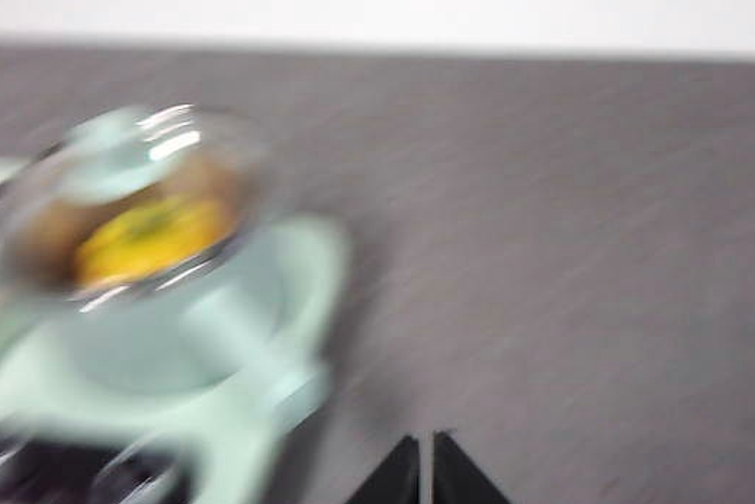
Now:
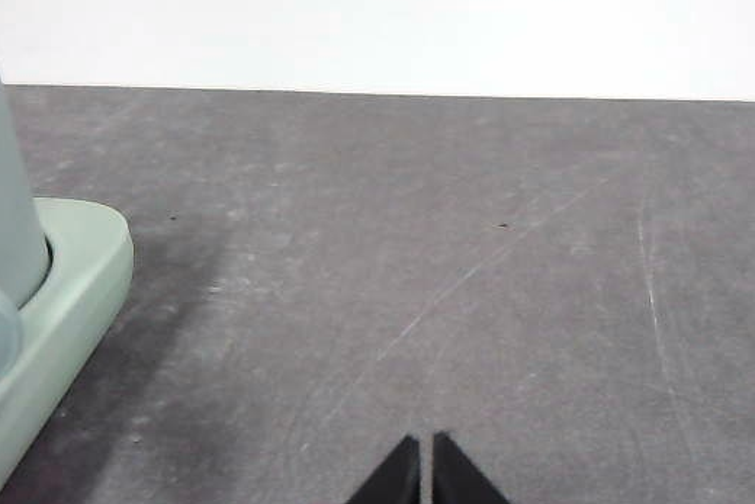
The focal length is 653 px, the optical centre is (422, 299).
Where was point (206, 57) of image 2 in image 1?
[368, 23]
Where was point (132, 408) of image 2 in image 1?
[349, 371]
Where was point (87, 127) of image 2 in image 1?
[279, 100]
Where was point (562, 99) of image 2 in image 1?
[691, 60]
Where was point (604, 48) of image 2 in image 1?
[738, 14]
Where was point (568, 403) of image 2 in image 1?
[640, 391]
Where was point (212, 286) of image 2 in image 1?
[390, 273]
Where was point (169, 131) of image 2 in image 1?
[342, 105]
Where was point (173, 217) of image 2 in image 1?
[356, 203]
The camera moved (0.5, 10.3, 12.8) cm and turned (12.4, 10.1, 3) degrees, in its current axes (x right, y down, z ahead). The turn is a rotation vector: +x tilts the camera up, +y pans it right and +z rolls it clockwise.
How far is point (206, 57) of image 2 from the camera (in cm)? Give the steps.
In image 1: (368, 23)
Lens distortion: small
Without the rotation = (368, 23) rotated by (-12.4, -10.1, -3) degrees = (246, 178)
Shift in y = 178 − 57 = 121 px
Pixels from centre = 178 − 299 = -121 px
Depth = (focal length × move down − pixels from centre × move ahead) / shift = (653 × 10.3 − (-121) × 12.8) / 121 = (6725.9 − (-1548.8)) / 121 = 8274.7 / 121 = 68.4 cm
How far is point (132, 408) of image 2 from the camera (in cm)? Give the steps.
In image 1: (349, 371)
Lens distortion: small
Without the rotation = (349, 371) rotated by (-12.4, -10.1, -3) degrees = (230, 533)
Shift in y = 533 − 408 = 125 px
Pixels from centre = 533 − 299 = 234 px
Depth = (focal length × move down − pixels from centre × move ahead) / shift = (653 × 10.3 − 234 × 12.8) / 125 = (6725.9 − 2995.2) / 125 = 3730.7 / 125 = 29.8 cm
